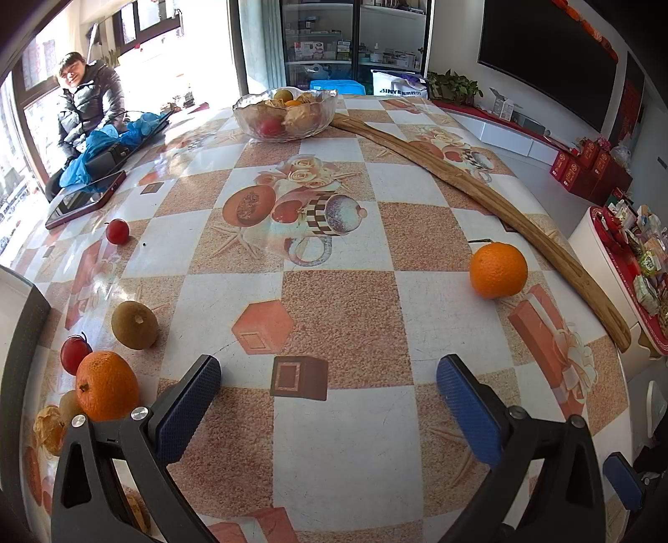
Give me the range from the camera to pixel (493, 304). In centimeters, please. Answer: 13.1
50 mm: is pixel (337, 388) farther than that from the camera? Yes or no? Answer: yes
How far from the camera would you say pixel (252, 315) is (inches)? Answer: 5.0
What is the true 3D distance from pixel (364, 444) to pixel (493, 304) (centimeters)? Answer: 10.8
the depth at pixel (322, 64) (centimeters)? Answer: 119.6
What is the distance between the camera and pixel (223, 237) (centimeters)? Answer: 16.2
